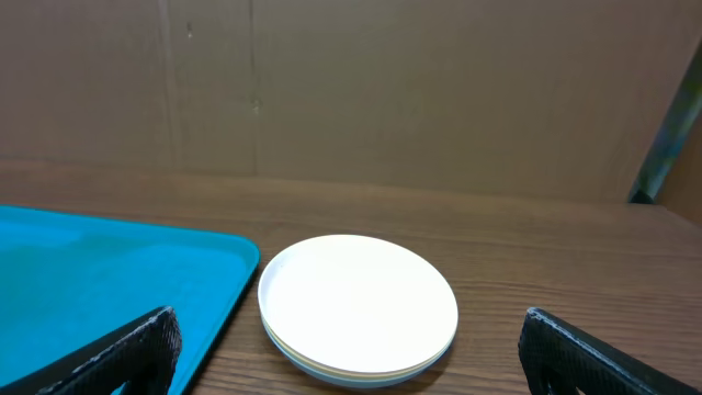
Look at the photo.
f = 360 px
<question>From the wrist camera view, how far is the tray at 67,252 from the fingertips?
[a] 0.442m
[b] 0.851m</question>
<answer>a</answer>
